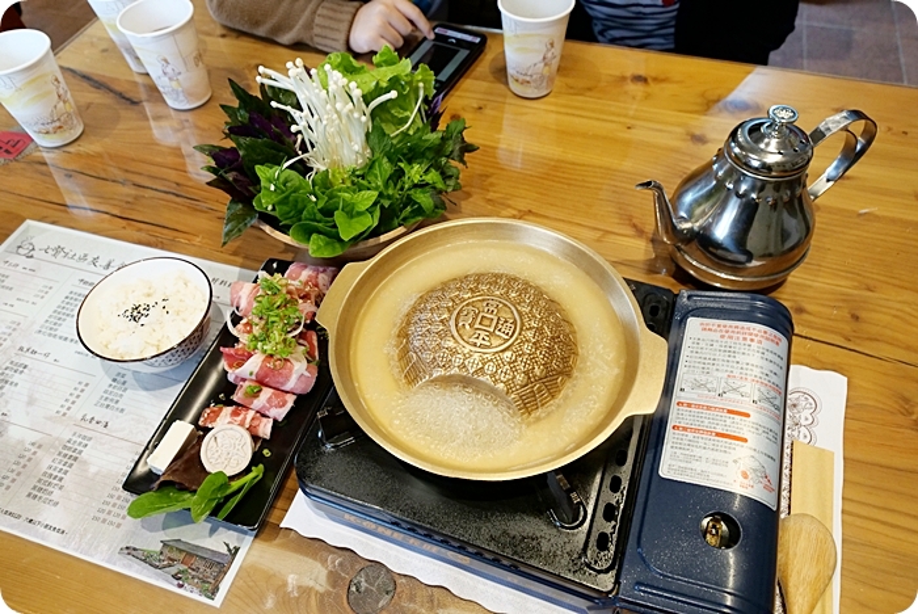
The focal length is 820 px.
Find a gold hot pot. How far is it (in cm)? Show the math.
Pixel: (525, 399)
Opposite edges: (320, 310), (664, 360)
Size in pixels = sqrt((664 - 320)^2 + (360 - 310)^2) = 348 px
Real size ≈ 26.9 cm
Depth = focal length * real size / size in pixels = 820 * 26.9 / 348 = 63.4 cm
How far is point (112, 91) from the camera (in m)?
1.009
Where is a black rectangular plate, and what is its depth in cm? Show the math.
Pixel: (220, 392)
Opposite edges: (223, 521), (289, 261)
Size in pixels = sqrt((289 - 223)^2 + (521 - 261)^2) = 268 px
Real size ≈ 22.3 cm
Depth = focal length * real size / size in pixels = 820 * 22.3 / 268 = 68.2 cm
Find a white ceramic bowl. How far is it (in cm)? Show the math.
Pixel: (130, 278)
Opposite edges: (76, 329), (213, 295)
Size in pixels = sqrt((213 - 76)^2 + (329 - 295)^2) = 141 px
Real size ≈ 12.6 cm
Depth = focal length * real size / size in pixels = 820 * 12.6 / 141 = 73.3 cm
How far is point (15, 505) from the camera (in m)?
0.670
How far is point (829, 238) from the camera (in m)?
0.790
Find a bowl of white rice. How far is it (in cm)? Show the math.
Pixel: (147, 314)
Opposite edges: (79, 337), (213, 291)
Size in pixels = sqrt((213 - 79)^2 + (337 - 291)^2) = 142 px
Real size ≈ 12.7 cm
Depth = focal length * real size / size in pixels = 820 * 12.7 / 142 = 73.3 cm
